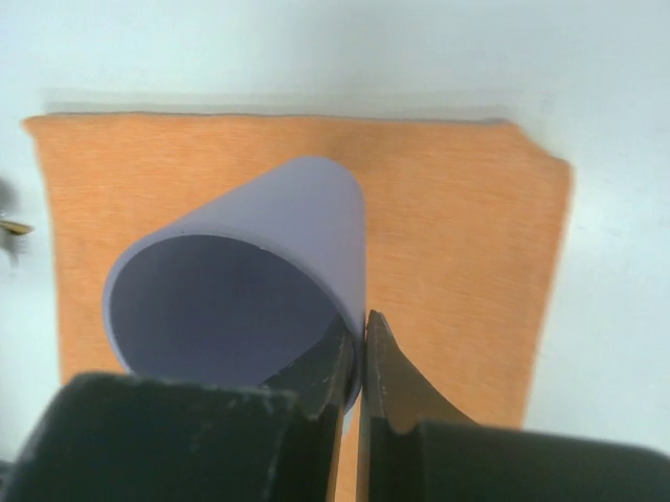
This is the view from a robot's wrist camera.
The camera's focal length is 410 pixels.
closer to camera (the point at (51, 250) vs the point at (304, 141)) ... the point at (304, 141)
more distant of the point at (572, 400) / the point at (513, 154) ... the point at (572, 400)
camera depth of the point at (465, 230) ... 31.2 cm
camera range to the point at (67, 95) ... 34.5 cm
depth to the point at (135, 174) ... 34.2 cm
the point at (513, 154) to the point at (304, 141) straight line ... 15.2 cm
